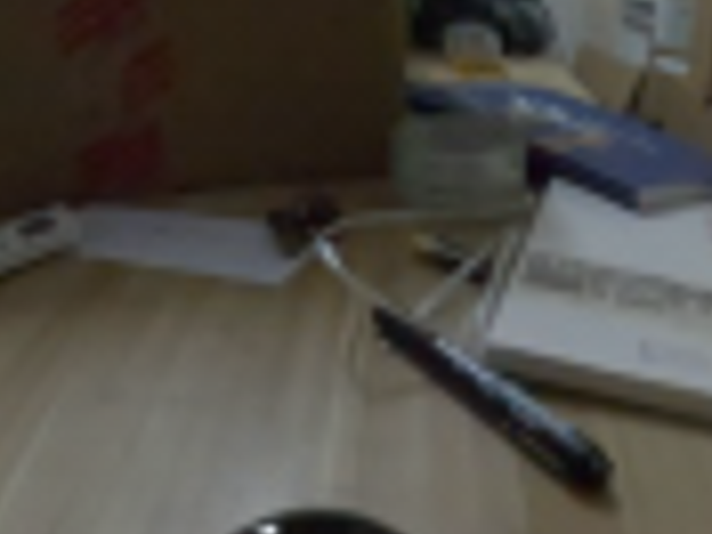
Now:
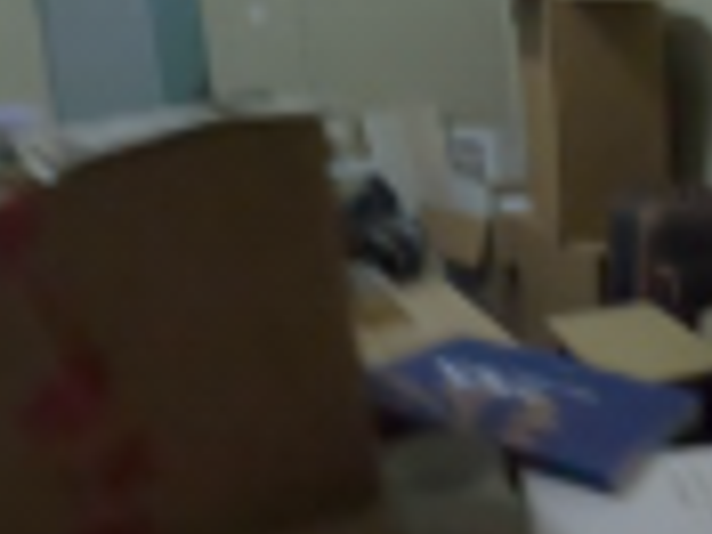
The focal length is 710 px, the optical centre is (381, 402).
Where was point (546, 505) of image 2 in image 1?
[560, 201]
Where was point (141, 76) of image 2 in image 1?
out of view
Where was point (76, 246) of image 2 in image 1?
out of view
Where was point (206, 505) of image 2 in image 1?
[216, 135]
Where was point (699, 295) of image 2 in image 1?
out of view
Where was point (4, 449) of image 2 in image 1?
[37, 46]
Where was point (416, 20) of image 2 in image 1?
out of view
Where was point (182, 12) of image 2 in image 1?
out of view
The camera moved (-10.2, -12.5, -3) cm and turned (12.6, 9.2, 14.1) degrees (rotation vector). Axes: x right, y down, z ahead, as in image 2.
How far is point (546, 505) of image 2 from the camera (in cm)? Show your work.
Same point in image 1: (560, 201)
Lens distortion: too large to triangulate
Depth ≈ 51.7 cm
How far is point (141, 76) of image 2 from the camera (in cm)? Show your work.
Same point in image 1: out of view, so can't triangulate
Depth ≈ 325.5 cm
